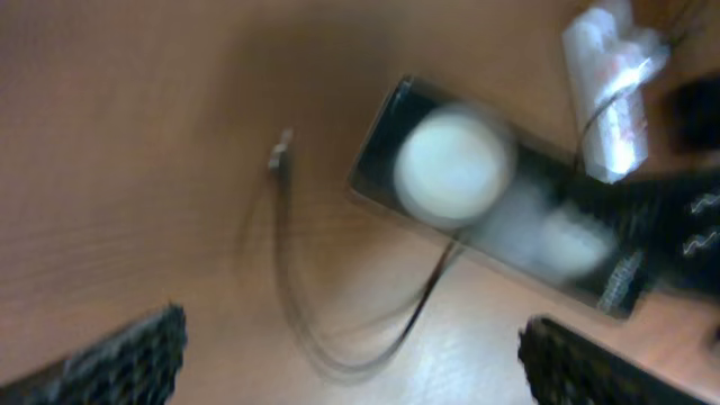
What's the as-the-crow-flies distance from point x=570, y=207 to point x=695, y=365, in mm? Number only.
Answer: 596
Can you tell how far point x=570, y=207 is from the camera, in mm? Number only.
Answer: 188
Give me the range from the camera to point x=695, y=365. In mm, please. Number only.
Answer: 553
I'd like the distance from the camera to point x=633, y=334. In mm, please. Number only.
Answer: 468
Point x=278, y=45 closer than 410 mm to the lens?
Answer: Yep
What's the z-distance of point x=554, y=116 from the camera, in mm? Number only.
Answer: 422
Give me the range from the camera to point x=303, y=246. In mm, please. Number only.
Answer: 251
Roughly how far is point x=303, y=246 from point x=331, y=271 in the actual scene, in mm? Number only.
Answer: 28
